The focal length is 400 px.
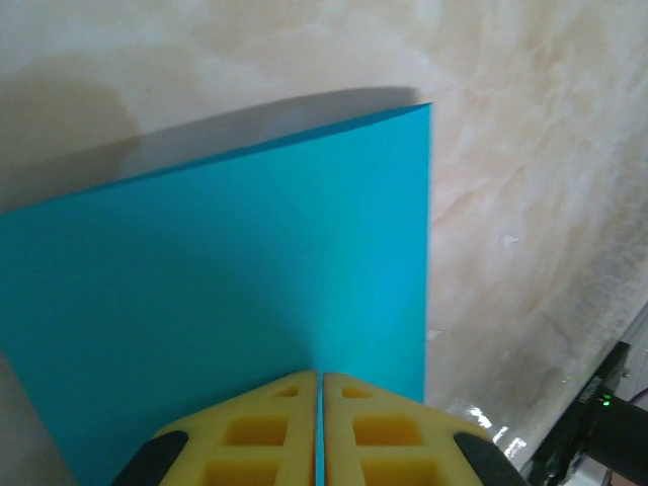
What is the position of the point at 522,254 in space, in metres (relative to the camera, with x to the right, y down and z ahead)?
(0.092, 0.004, 0.177)

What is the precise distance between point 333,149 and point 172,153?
0.033m

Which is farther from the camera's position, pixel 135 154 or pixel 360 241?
pixel 360 241

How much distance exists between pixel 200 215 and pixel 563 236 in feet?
0.660

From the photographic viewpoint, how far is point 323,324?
9.8cm

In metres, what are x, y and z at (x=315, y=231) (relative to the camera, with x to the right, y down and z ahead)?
(0.000, -0.003, 0.088)

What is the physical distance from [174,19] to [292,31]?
2.2cm

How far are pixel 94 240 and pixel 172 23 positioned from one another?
0.116 feet

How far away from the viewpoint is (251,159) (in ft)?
0.237

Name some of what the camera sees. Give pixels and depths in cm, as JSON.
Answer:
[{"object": "sheet", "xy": [223, 304], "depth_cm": 7.8}]

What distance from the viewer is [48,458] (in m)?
0.068

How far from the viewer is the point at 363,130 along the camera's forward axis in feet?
0.283

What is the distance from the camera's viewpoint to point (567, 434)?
334mm

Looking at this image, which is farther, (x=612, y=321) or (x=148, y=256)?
(x=612, y=321)

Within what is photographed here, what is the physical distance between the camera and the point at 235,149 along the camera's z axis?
73 mm

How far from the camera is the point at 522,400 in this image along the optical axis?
24.6cm

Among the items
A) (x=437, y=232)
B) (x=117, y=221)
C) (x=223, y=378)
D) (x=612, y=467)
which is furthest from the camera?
(x=612, y=467)

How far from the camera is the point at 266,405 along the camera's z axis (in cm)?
7.4
